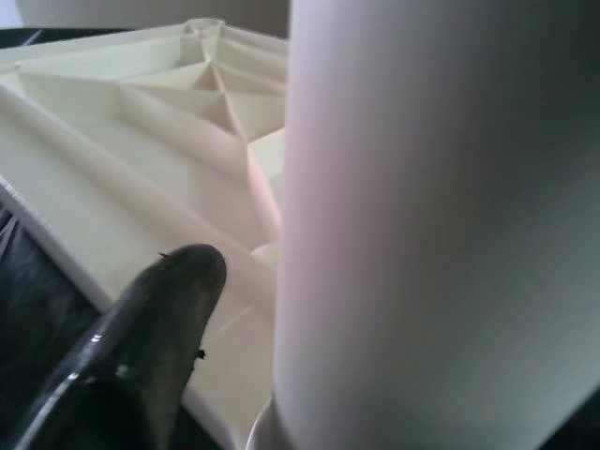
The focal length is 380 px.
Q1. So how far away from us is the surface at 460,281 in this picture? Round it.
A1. 0.05 m

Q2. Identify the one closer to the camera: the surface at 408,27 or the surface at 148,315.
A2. The surface at 408,27

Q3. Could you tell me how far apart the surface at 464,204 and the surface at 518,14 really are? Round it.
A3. 0.02 m

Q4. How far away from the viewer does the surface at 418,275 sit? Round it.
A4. 0.05 m

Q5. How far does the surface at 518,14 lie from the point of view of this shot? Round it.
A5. 0.04 m

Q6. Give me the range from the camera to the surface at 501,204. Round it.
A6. 0.05 m

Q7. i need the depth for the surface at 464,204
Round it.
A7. 0.05 m

